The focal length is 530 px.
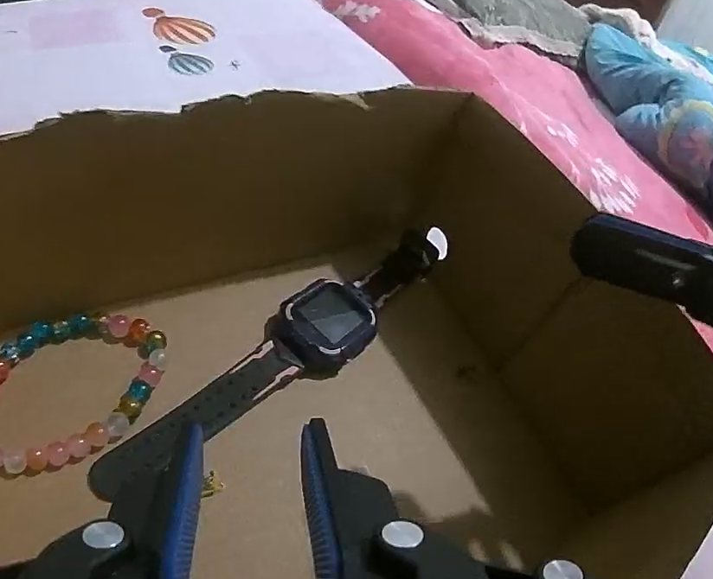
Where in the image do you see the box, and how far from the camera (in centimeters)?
[622,362], 23.3 centimeters

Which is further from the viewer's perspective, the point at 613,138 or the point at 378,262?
the point at 613,138

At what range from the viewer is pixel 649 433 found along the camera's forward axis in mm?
224

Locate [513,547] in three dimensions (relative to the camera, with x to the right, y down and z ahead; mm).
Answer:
(82, 124, 233)

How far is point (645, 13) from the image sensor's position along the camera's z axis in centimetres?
220.8

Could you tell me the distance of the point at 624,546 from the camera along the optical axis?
0.181 m

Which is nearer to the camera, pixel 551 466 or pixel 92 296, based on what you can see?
pixel 92 296

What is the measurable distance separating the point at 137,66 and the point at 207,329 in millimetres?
279

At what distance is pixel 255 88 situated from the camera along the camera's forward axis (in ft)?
1.382

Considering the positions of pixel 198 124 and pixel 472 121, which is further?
pixel 472 121

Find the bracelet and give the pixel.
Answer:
[64, 392]

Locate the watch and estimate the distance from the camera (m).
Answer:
[328,323], 0.260 m

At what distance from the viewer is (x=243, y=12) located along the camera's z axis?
0.511m

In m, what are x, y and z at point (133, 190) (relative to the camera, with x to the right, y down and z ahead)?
(-0.086, -0.040, 0.193)

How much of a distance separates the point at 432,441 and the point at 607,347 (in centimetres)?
9.9

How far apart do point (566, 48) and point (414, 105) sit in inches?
28.67

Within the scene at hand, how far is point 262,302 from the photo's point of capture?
0.271m

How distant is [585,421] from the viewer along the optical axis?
25.5 cm

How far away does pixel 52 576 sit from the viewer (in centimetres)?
5.7

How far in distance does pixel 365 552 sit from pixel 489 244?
231 millimetres
